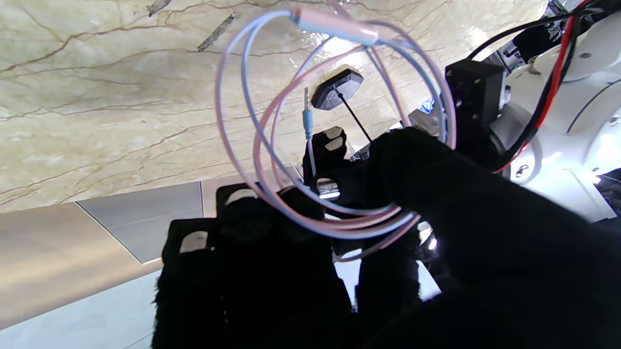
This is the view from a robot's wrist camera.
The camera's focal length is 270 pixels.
Q: what depth is point (480, 192) at
Report lengths in millimetres.
A: about 61 mm
Q: what depth is point (593, 111) at
Report lengths in millimetres.
A: about 186 mm
Q: what depth is point (84, 200) at
Report lengths in millimetres.
A: about 381 mm
Q: what depth is point (34, 46) at
Report lengths in millimetres.
A: about 180 mm
Q: what depth is point (167, 26) at
Report lengths in millimetres.
A: about 216 mm
Q: what depth is point (11, 312) at
Report lengths in millimetres.
A: about 303 mm
Q: Could you check if point (601, 60) is closer to the camera than 370 mm? True or false?
A: true
